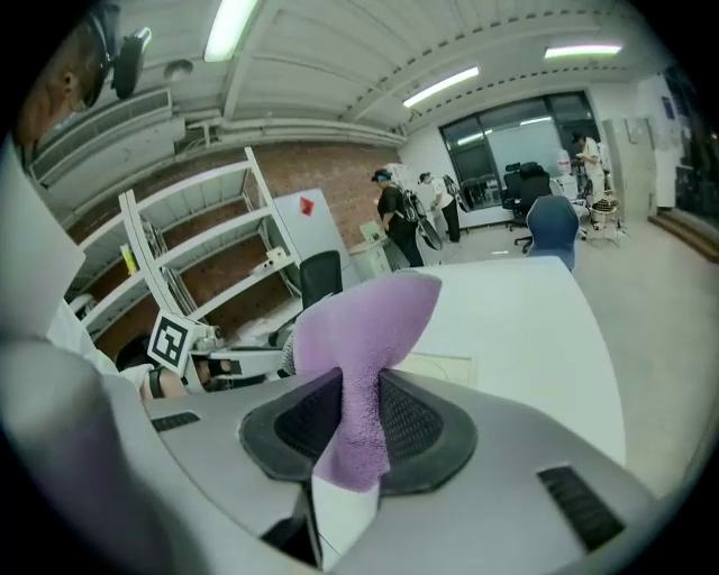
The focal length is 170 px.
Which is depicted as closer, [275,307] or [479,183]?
[275,307]

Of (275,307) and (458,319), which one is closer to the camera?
(458,319)

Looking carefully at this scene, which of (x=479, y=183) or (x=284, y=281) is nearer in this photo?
(x=284, y=281)

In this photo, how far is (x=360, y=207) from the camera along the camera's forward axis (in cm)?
283.2

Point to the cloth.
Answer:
[362,331]

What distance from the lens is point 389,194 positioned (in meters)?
1.91

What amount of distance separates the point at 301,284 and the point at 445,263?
7.376ft

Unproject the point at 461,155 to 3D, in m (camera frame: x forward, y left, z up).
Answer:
(3.095, -2.374, 3.111)

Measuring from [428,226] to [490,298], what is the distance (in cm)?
192.2

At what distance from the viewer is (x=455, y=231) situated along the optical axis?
3.20 m

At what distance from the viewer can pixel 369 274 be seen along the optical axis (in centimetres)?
226.4

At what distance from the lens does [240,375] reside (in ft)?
0.59

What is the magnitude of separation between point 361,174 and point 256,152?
183.7 cm

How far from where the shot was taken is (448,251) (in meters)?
2.97

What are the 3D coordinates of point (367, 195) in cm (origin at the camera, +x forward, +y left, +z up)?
(295.5, -12.3, 168.9)

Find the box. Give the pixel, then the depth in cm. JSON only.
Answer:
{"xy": [446, 366], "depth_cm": 19.6}

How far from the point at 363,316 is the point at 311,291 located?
3.499 feet

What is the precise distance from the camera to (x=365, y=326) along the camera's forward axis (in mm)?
108

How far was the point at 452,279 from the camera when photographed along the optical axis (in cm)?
53.7
